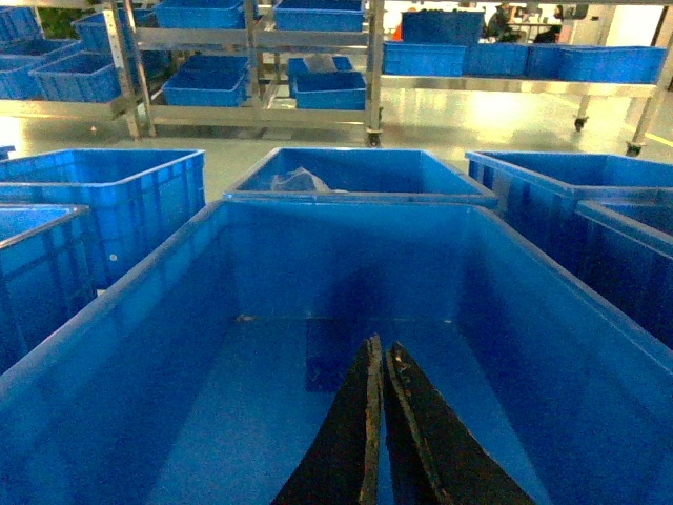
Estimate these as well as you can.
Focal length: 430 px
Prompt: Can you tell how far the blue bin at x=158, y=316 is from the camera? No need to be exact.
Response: 12 in

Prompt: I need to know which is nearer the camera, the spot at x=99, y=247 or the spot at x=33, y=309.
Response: The spot at x=33, y=309

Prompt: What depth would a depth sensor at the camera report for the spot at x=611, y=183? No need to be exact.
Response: 37 in

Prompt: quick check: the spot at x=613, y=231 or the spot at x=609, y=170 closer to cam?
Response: The spot at x=613, y=231

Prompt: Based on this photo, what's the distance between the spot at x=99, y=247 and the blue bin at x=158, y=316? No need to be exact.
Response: 14 in

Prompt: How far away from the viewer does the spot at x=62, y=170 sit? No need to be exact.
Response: 36 in

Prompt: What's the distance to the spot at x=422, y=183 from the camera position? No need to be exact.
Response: 37 in

